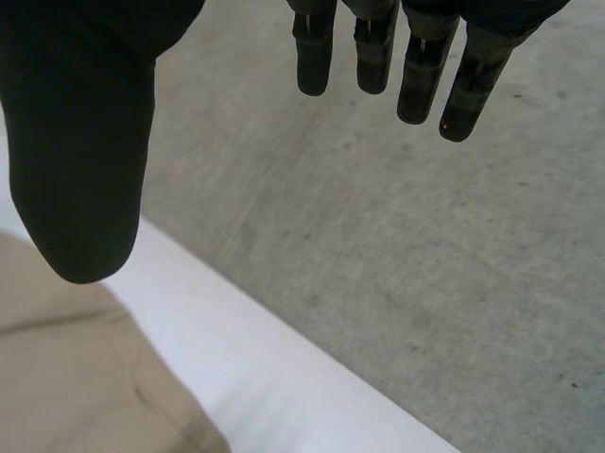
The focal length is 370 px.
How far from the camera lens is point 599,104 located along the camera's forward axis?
1.905ft

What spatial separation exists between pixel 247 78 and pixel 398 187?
0.370 metres

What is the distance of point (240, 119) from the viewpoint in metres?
0.753

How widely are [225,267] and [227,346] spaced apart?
246 mm

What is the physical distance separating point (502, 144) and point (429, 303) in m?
0.299

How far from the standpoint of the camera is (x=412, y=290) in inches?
26.38

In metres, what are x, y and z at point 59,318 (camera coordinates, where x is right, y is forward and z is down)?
(-0.245, 0.376, 0.097)

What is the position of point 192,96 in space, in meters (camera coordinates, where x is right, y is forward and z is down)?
(-0.224, 0.780, -0.267)

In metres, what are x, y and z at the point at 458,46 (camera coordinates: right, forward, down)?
(0.275, 0.636, -0.305)

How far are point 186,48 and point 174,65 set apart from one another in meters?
0.044

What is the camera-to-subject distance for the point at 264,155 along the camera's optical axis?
0.741 m

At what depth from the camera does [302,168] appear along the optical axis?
721 millimetres

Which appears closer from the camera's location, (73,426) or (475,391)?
(73,426)

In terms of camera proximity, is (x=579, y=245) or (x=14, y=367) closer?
(x=14, y=367)

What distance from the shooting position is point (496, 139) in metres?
0.624

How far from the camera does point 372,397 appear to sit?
65.1 centimetres

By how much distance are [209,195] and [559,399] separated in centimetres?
72.9

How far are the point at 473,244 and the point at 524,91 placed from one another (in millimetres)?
268

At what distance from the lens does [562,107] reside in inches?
23.43

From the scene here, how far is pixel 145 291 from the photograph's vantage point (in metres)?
0.560

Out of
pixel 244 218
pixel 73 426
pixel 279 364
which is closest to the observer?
pixel 73 426

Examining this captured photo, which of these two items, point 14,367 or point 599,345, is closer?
point 14,367

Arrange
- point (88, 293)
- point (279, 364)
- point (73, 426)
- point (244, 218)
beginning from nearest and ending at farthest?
point (73, 426) → point (88, 293) → point (279, 364) → point (244, 218)
